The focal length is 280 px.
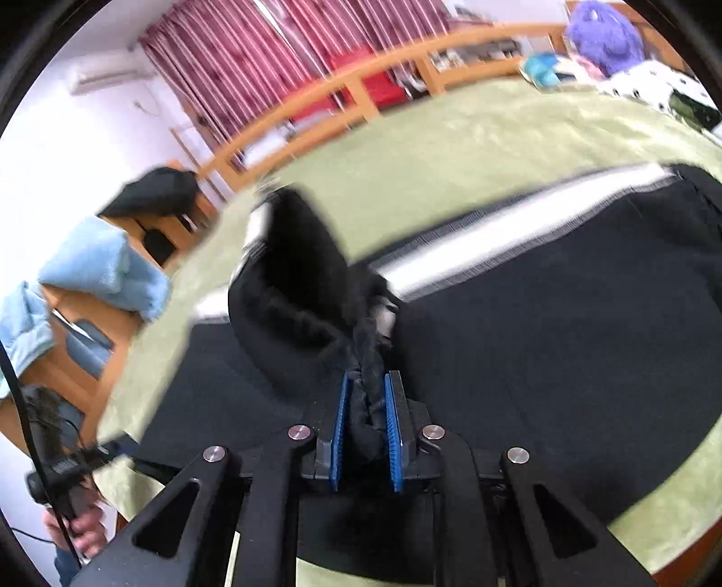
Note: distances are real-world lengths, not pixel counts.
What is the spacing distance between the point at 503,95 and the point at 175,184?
3.681ft

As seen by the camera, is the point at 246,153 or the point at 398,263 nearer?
the point at 398,263

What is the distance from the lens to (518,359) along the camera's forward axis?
0.493ft

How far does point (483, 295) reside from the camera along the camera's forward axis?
0.624 feet

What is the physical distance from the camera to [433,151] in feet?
1.52

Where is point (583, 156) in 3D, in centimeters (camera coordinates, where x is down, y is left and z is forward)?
(-21.7, -30.9, 26.1)

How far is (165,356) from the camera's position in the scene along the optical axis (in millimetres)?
444

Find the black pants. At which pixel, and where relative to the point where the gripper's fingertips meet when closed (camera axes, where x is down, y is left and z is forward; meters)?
(541, 315), offset (-0.031, -0.114, 0.028)

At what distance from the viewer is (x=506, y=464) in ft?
0.20

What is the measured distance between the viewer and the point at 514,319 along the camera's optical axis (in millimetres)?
167

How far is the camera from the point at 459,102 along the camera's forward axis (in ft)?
2.19

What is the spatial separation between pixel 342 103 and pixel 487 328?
2.20m

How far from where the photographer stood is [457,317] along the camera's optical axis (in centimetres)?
19.1

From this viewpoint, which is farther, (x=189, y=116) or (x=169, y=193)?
(x=189, y=116)

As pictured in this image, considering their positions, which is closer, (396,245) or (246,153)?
(396,245)

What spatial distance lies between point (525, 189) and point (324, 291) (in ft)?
0.91

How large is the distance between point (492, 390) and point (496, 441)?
3.1cm

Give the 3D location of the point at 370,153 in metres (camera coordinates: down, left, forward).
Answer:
(-0.386, -0.010, 0.623)
